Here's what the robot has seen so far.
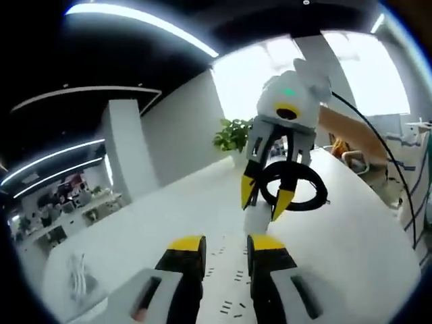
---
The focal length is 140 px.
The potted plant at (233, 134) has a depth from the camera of 98cm.
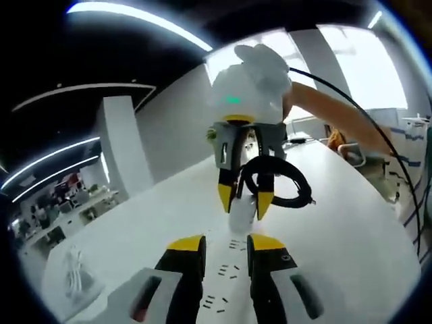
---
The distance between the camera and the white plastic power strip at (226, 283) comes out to 14cm.
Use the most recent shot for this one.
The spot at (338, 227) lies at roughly 15cm from the camera.
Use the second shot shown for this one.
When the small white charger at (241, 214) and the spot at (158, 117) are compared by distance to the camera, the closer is the small white charger at (241, 214).
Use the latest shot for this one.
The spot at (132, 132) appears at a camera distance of 241cm.
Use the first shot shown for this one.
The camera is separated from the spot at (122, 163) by 217cm.
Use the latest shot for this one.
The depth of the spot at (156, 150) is 333cm.
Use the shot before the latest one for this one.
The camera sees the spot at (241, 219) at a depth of 32cm.
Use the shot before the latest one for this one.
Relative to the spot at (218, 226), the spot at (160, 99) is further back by 263cm.
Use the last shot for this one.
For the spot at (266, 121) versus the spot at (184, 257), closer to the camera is the spot at (184, 257).
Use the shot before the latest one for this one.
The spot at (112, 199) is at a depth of 189cm.
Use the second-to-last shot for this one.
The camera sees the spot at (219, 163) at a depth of 164cm.
